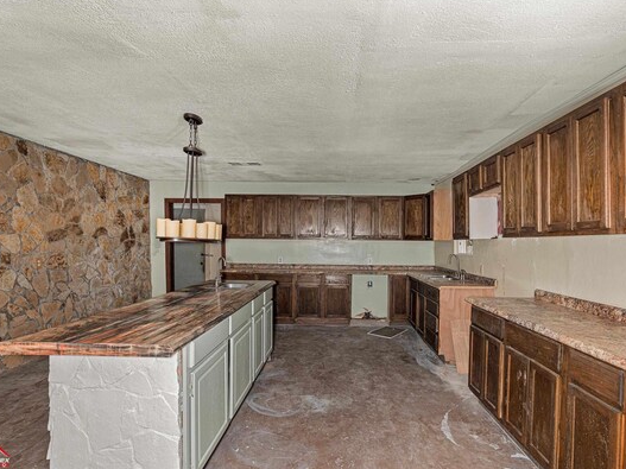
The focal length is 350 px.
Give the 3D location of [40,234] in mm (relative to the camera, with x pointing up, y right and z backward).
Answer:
(-2, -3022, -4038)

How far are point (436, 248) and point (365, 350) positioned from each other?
2.45 m

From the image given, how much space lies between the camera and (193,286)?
144 inches

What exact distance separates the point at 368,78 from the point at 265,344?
2699 millimetres

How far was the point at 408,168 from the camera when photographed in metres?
4.77

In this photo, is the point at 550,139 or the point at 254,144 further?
the point at 254,144

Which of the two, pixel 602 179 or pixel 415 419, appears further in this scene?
pixel 415 419

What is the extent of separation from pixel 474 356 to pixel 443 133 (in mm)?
2033

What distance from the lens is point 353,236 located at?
233 inches

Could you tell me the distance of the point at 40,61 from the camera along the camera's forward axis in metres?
2.13

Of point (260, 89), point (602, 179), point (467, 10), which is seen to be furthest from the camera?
point (260, 89)

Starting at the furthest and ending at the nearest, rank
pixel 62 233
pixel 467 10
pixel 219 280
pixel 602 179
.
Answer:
pixel 62 233 > pixel 219 280 > pixel 602 179 > pixel 467 10

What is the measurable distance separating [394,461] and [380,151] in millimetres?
2961

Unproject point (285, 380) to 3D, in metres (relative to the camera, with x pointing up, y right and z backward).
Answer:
(-1.45, -0.26, -3.47)

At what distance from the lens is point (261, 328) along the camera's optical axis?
3.50m

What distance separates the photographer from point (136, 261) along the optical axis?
5761mm

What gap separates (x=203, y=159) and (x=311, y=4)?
3.27 meters

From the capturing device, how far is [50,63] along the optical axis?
215 cm

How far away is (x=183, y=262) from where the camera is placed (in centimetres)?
731

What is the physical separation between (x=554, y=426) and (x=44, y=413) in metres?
3.60

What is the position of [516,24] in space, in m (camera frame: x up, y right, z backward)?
(0.99, 0.96, -1.63)

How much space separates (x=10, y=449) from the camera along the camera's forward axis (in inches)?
94.3

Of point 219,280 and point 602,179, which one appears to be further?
point 219,280
